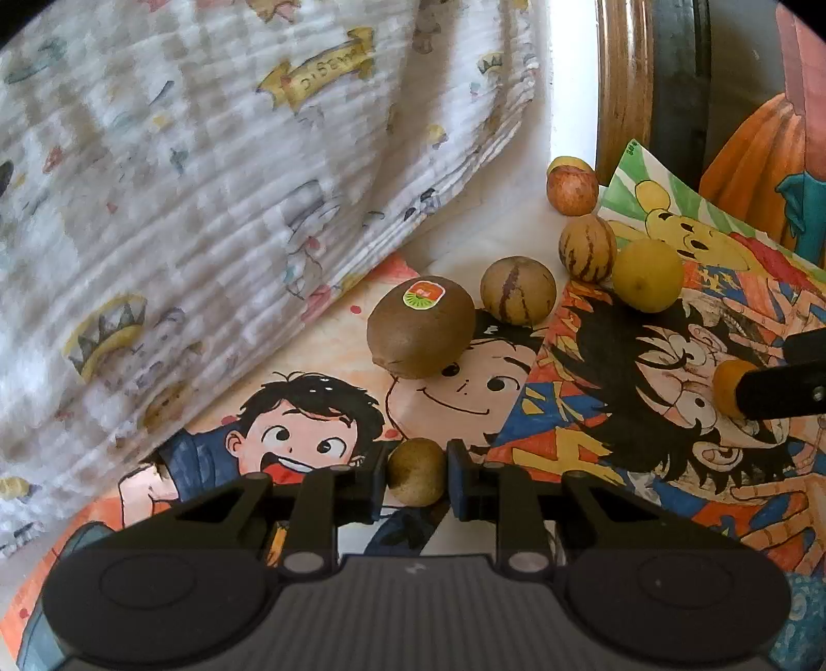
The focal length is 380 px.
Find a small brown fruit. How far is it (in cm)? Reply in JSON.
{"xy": [517, 287], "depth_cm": 22.5}
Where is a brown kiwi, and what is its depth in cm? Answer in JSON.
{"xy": [419, 327], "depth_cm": 18.8}
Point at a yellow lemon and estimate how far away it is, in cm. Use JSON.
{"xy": [646, 275], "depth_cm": 22.6}
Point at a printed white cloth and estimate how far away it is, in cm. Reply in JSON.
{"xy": [207, 169], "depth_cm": 11.6}
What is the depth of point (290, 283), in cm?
17.7
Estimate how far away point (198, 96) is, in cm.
9.8
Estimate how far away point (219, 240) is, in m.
0.133
